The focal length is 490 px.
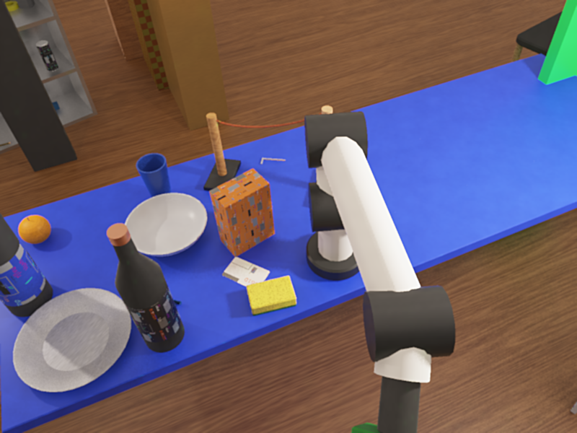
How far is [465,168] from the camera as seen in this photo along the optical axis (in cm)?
121.2

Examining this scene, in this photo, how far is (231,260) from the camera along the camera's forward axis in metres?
1.054

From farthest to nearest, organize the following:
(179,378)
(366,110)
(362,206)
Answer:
(179,378) > (366,110) > (362,206)

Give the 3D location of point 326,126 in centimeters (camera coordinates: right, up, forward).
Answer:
(6.4, 15.3, 83.8)

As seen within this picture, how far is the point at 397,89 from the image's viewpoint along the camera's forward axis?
2.584 m

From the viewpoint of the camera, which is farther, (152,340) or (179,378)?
(179,378)

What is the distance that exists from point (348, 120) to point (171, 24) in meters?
1.469

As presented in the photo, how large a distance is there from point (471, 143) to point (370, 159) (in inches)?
10.58

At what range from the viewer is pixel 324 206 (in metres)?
0.881

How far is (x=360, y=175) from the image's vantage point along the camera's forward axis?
782 mm

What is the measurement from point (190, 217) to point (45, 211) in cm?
36.1

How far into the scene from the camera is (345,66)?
275.6 cm

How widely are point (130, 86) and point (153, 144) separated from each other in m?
0.568

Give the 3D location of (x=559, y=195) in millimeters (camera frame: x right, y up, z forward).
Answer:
(623, 47, 1135)

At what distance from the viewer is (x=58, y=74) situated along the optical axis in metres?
2.321

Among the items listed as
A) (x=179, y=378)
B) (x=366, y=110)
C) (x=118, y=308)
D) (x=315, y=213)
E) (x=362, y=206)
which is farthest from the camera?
(x=179, y=378)

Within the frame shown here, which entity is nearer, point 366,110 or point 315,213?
point 315,213

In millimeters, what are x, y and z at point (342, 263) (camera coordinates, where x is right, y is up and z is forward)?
(108, -95, 990)

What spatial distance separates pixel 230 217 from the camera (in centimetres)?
97.1

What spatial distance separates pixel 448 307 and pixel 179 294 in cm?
56.8

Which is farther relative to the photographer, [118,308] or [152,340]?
[118,308]

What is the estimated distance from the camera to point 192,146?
2.344m

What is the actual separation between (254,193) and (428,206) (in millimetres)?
418
